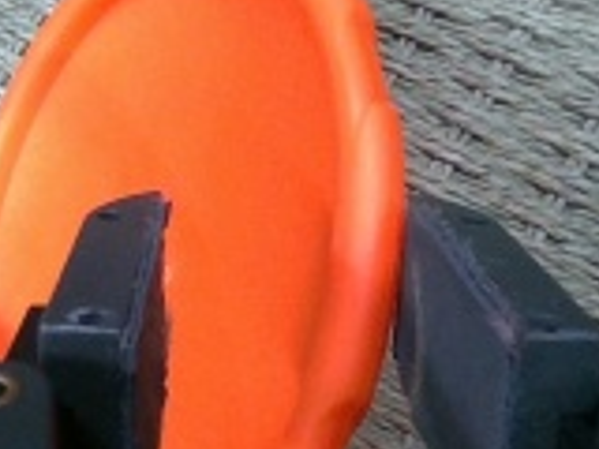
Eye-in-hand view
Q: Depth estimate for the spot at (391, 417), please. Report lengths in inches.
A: 7.9 inches
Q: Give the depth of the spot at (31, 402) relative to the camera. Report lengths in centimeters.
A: 6.7 centimeters
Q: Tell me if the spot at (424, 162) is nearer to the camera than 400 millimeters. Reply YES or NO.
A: YES
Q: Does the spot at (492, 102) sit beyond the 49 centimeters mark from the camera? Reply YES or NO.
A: NO
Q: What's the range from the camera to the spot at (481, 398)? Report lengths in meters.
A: 0.081 meters
